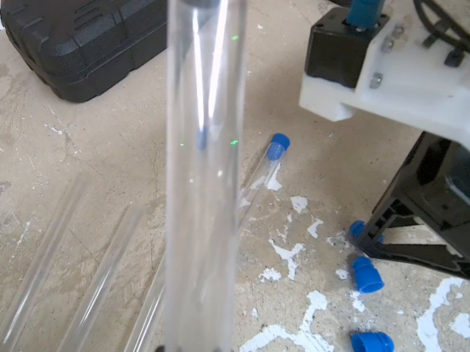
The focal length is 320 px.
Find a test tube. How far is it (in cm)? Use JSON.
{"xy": [23, 302], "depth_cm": 23.8}
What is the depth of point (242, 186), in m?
0.27
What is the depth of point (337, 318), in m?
0.22
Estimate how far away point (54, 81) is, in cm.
31.4
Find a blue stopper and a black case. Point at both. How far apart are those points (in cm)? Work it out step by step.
Blue stopper: at (374, 347), depth ≈ 19.4 cm
Black case: at (86, 17), depth ≈ 30.5 cm
Offset across the image ≈ 32.6 cm
Depth offset = 30.5 - 19.4 = 11.1 cm
Distance = √(offset across the image² + depth offset²) = √(32.6² + 11.1²) = 34.4 cm
